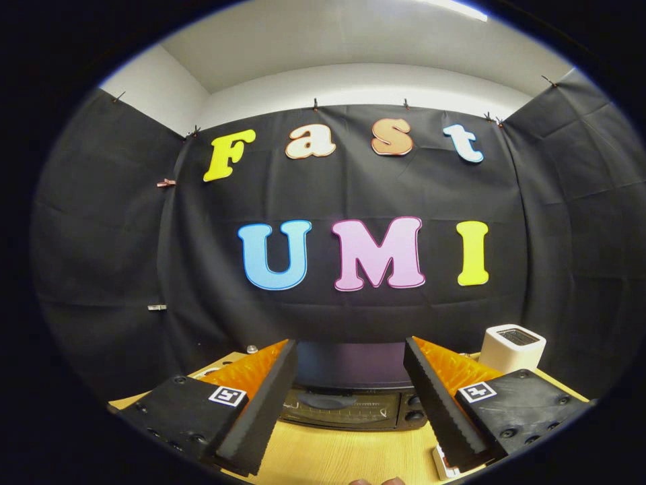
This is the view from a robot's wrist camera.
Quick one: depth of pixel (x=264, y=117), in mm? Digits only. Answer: 1036
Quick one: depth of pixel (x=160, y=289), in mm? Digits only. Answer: 875
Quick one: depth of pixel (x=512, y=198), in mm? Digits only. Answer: 757
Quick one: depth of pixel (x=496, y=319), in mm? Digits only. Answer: 669
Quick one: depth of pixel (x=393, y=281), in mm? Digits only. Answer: 784
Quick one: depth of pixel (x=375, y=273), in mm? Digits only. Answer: 803
